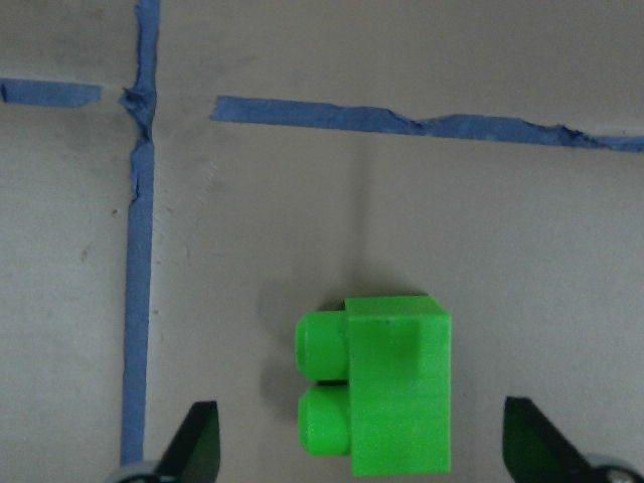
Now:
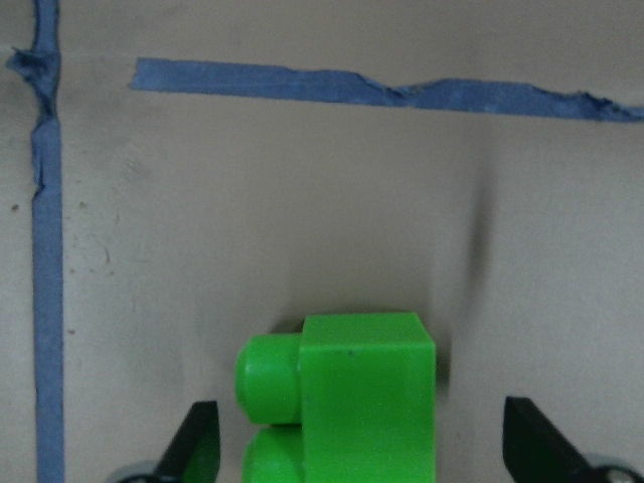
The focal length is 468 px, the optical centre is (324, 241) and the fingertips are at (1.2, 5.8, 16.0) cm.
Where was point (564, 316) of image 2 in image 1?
[547, 298]
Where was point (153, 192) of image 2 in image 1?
[226, 201]
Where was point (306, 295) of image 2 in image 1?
[345, 282]
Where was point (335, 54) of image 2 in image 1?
[371, 95]
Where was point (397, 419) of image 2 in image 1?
[422, 376]
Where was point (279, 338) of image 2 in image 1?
[328, 313]
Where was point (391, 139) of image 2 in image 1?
[414, 160]
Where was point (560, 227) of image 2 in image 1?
[544, 229]
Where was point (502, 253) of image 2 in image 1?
[499, 249]
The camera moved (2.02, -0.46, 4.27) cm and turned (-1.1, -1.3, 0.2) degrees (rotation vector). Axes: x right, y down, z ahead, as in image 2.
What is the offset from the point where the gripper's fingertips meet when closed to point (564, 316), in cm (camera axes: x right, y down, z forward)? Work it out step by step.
Match in image 1: (547, 298)
Lens distortion: small
Corrected for the turn = (547, 298) rotated by (1.1, 1.3, -0.2) degrees = (560, 289)
Disparity in y = 289 - 316 = -27 px
Pixels from centre = 289 - 241 = 48 px
Depth = (focal length * move down - pixels from centre * move ahead) / disparity = (468 * (-0.46) - 48 * 4.27) / (-27) = (-215.28 - 204.96) / (-27) = -420.24 / (-27) = 15.6 cm
Right of the camera = (x - centre x) * depth / focal length = (564 - 324) * 15.6 / 468 = 8.0 cm
Down from the camera = (y - centre y) * depth / focal length = (316 - 241) * 15.6 / 468 = 2.5 cm
Offset = (right, down, depth) - fingertips = (8.0, 2.5, 15.6) - (1.2, 5.8, 16.0) = (6.8, -3.3, -0.4) cm
Between the fingers? no
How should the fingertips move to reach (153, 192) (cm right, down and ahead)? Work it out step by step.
Match in image 1: (226, 201)
Lens distortion: small
Corrected for the turn = (226, 201) rotated by (1.1, 1.3, -0.2) degrees = (237, 192)
Disparity in x = 237 - 153 = 84 px
Pixels from centre = 237 - 324 = -87 px
Depth = (focal length * move right - pixels from centre * move ahead) / disparity = (468 * 2.02 - (-87) * 4.27) / 84 = (945.36 - (-371.49)) / 84 = 1316.85 / 84 = 15.7 cm
Right of the camera = (x - centre x) * depth / focal length = (153 - 324) * 15.7 / 468 = -5.7 cm
Down from the camera = (y - centre y) * depth / focal length = (192 - 241) * 15.7 / 468 = -1.6 cm
Offset = (right, down, depth) - fingertips = (-5.7, -1.6, 15.7) - (1.2, 5.8, 16.0) = (-6.9, -7.4, -0.3) cm
Between the fingers? no
